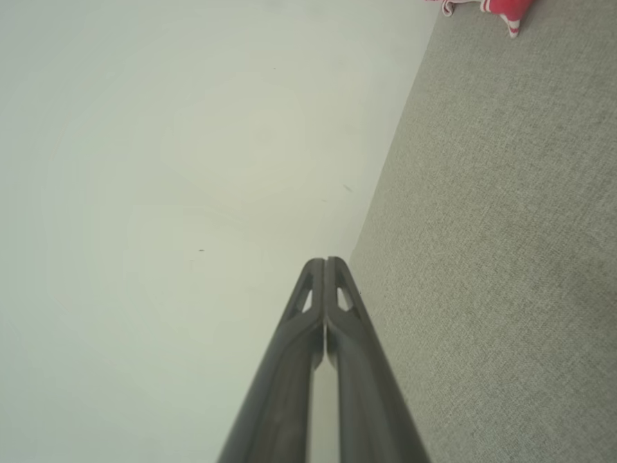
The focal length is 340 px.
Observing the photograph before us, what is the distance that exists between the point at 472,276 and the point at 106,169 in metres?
0.585

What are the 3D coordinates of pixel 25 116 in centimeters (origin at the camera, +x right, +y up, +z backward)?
(-41.3, 16.8, -52.8)

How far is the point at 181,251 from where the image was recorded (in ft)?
2.197

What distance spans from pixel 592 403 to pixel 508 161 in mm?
137

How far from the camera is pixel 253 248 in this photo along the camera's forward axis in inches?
26.23

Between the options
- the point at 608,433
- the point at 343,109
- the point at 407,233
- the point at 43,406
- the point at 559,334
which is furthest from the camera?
the point at 43,406

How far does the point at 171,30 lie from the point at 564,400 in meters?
0.617

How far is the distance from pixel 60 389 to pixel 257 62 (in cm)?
76.5

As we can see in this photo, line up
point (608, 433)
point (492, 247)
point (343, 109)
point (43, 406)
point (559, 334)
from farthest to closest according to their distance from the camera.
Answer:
1. point (43, 406)
2. point (343, 109)
3. point (492, 247)
4. point (559, 334)
5. point (608, 433)

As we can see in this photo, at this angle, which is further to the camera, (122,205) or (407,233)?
(122,205)

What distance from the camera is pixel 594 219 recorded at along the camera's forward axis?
0.137 meters

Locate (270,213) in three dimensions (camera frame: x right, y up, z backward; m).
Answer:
(-0.070, 0.032, -0.637)

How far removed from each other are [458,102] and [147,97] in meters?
0.474

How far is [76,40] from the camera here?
504 mm

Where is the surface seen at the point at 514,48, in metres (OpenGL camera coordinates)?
(0.136, 0.121, -0.219)

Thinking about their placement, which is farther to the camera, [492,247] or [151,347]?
[151,347]

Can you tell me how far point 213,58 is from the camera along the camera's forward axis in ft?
1.760

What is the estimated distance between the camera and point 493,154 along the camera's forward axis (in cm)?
21.6

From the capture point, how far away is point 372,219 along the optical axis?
46.0 centimetres

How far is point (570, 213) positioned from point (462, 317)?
9.0 centimetres

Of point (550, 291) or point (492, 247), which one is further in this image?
point (492, 247)

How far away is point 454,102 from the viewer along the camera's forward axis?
0.960 ft

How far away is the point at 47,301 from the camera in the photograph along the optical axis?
653 millimetres
